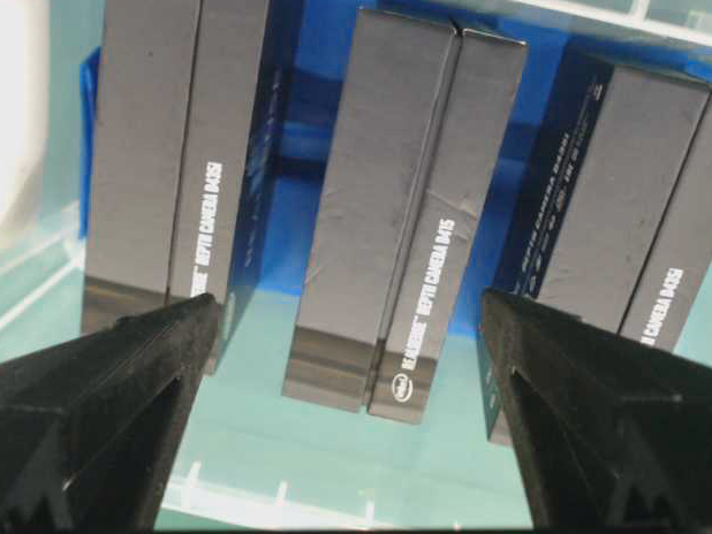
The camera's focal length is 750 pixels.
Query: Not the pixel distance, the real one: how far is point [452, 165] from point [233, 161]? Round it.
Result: 7 centimeters
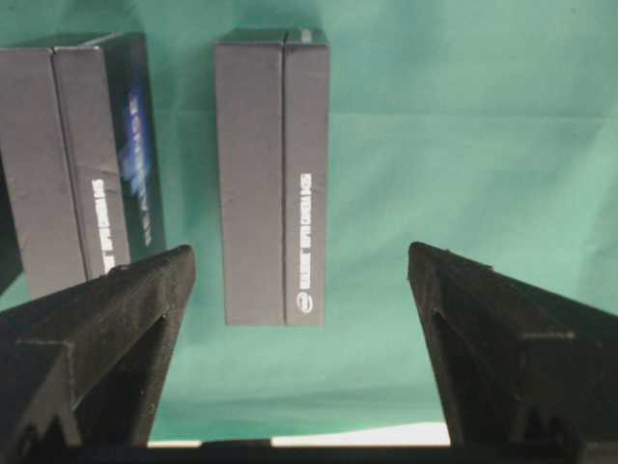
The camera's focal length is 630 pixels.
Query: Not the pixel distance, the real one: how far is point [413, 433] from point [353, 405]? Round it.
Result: 5 centimeters
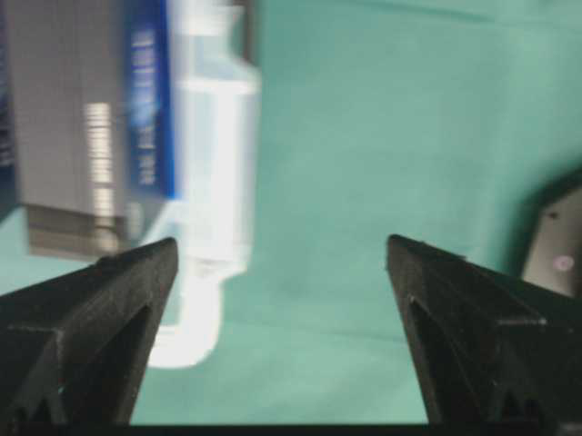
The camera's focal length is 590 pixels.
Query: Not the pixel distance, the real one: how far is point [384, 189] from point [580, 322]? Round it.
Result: 31 centimeters
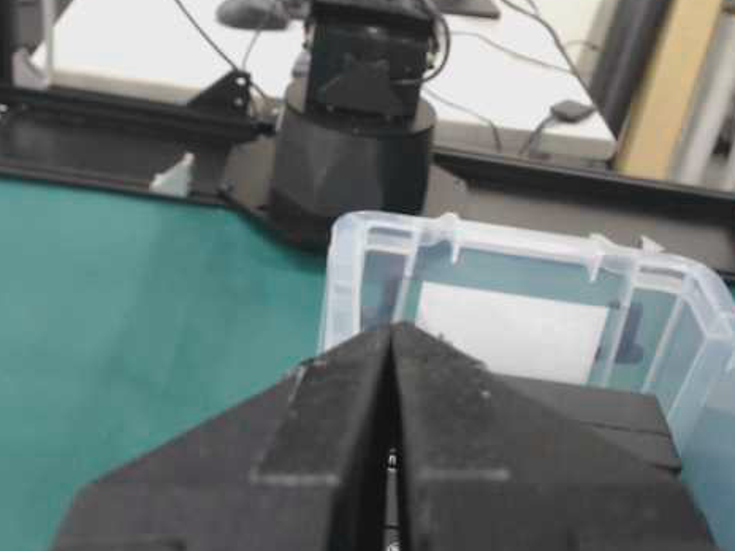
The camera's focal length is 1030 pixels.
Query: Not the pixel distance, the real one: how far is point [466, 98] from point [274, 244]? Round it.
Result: 46 centimeters
